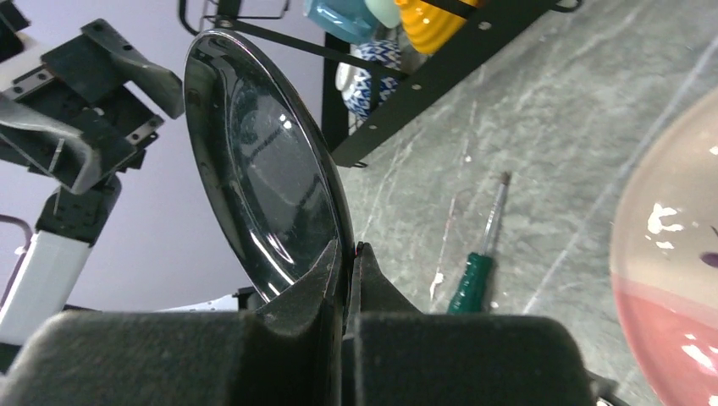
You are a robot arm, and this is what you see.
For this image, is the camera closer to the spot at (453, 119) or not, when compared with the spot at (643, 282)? No
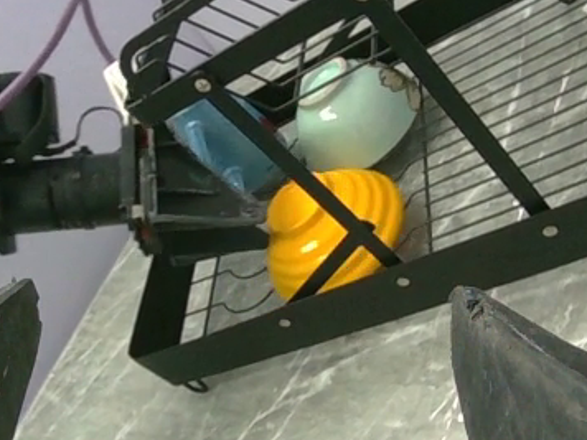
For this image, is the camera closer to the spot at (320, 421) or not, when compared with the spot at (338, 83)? Yes
